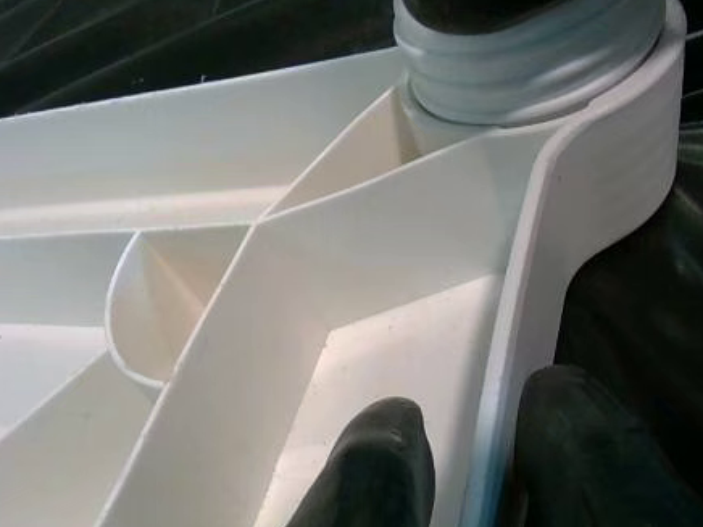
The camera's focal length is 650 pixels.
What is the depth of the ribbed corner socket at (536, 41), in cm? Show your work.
Real size: about 5.1 cm
Edges: (397, 41), (657, 41)
Size in pixels = 657 - 397 = 260 px
Depth = focal length * real size / size in pixels = 650 * 5.1 / 260 = 12.7 cm
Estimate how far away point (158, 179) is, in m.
0.229
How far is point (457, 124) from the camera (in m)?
0.140
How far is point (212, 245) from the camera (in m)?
0.156
